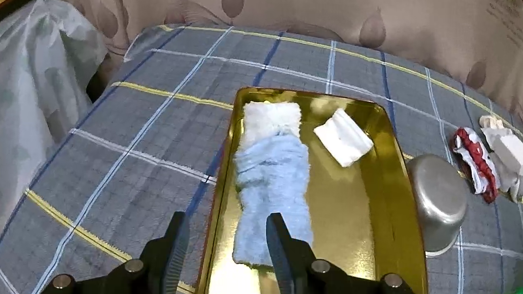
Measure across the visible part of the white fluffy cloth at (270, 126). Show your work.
True span ≈ 5.5 cm
Edges: (244, 126), (299, 128)
Span in pixels = √((299 − 244)² + (128 − 126)²) = 55 px
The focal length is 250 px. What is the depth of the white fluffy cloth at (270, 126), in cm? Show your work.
Depth = focal length × true span ÷ span in pixels = 250 × 5.5 ÷ 55 = 25.0 cm
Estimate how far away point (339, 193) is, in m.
0.23
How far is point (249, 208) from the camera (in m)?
0.21
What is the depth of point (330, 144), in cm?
25.5
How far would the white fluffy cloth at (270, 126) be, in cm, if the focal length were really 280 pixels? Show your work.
Depth = focal length × true span ÷ span in pixels = 280 × 5.5 ÷ 55 = 28.0 cm
